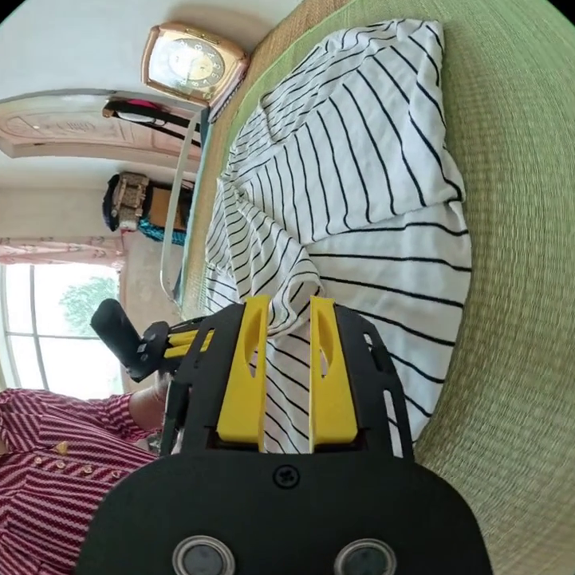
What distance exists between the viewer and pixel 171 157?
1453 mm

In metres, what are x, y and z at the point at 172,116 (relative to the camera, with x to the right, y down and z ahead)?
(-0.519, -0.803, 0.780)

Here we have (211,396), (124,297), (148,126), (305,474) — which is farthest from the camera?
(124,297)

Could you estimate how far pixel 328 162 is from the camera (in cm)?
21.3

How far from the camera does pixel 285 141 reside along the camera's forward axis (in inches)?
11.30

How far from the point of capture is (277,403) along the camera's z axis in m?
0.225

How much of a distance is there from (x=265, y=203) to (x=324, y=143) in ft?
0.411

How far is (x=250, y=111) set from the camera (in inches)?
16.71

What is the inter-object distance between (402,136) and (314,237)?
0.122 m

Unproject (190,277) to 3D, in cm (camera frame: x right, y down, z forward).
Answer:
(-31.9, -3.5, 69.2)

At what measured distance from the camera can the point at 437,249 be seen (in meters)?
0.113

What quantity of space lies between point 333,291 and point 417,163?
0.395 feet

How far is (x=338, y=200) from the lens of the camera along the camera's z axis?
19.9 centimetres

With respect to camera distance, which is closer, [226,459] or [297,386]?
[226,459]

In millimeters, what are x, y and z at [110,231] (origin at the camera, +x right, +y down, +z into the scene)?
(-1937, -653, 1962)

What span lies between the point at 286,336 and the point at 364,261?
11.9cm

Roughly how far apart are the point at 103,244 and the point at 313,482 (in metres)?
2.788

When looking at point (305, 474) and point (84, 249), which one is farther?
point (84, 249)

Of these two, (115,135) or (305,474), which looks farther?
(115,135)

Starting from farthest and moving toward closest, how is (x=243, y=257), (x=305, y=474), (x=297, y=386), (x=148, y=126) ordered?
1. (x=148, y=126)
2. (x=243, y=257)
3. (x=297, y=386)
4. (x=305, y=474)

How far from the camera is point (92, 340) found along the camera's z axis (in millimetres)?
2176

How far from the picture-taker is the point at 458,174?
10.6 cm

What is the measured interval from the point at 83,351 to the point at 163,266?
8.906ft
